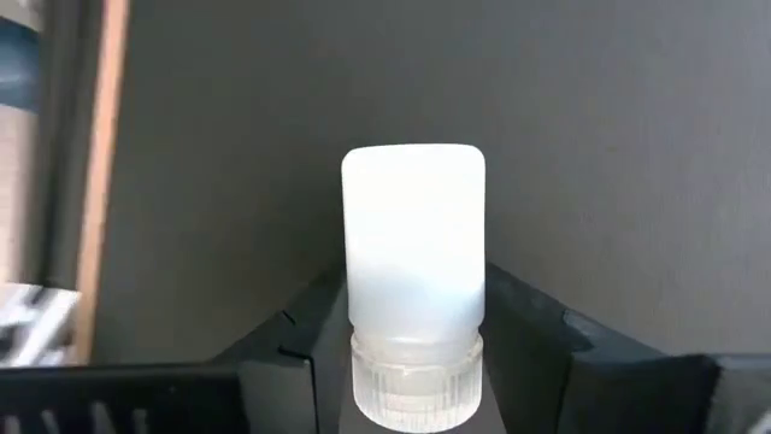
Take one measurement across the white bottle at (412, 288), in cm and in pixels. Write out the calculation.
Real size: about 3.0 cm
Edges: (348, 288), (483, 288)
Size in the image = 483 - 348 = 135 px
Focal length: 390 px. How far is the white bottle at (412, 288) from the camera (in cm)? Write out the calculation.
Distance = focal length * real size / size in the image = 390 * 3.0 / 135 = 8.7 cm
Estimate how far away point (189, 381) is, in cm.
3.5
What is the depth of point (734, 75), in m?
0.12
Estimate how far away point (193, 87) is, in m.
0.11
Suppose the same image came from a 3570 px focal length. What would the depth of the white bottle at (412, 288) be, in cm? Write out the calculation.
Distance = focal length * real size / size in the image = 3570 * 3.0 / 135 = 79.3 cm
